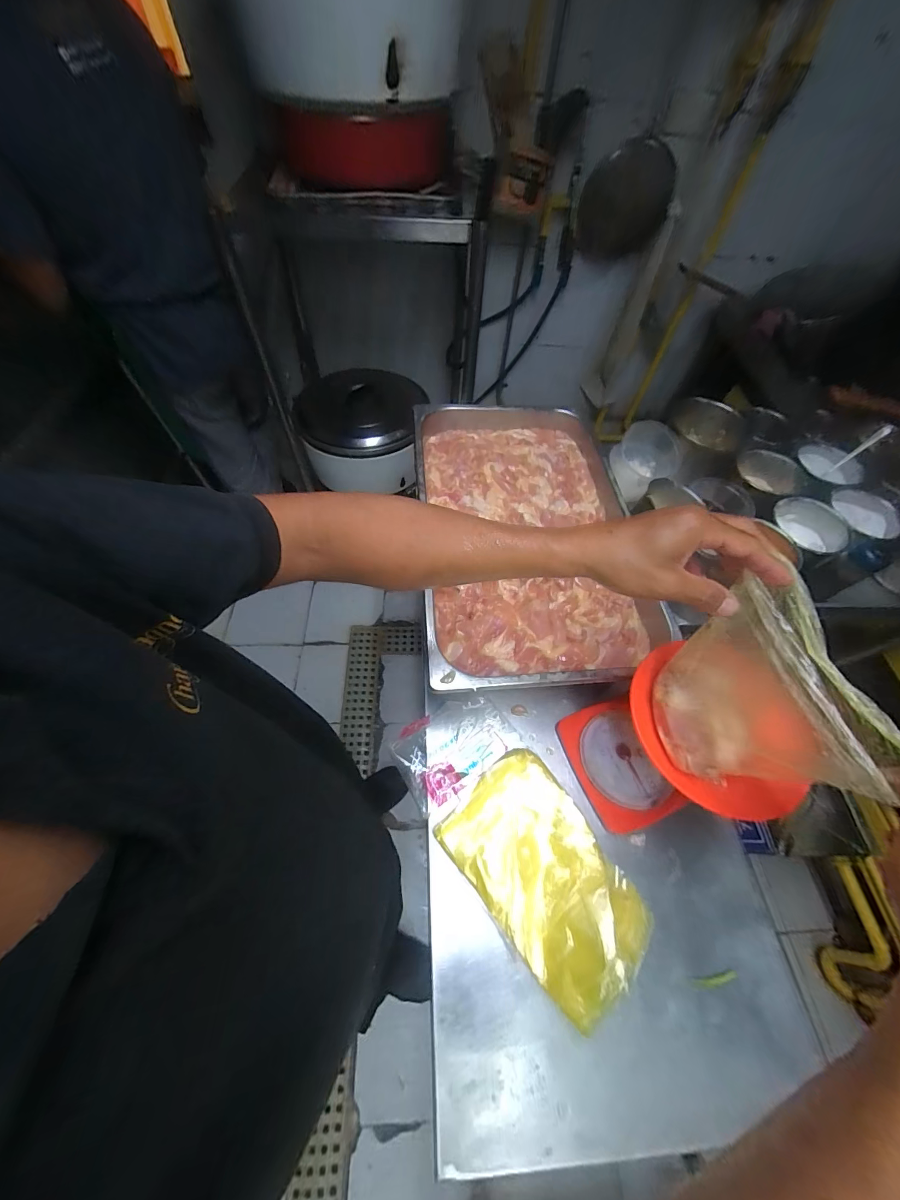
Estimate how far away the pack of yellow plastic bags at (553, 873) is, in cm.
41.4
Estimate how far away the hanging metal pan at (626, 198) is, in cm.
110.1
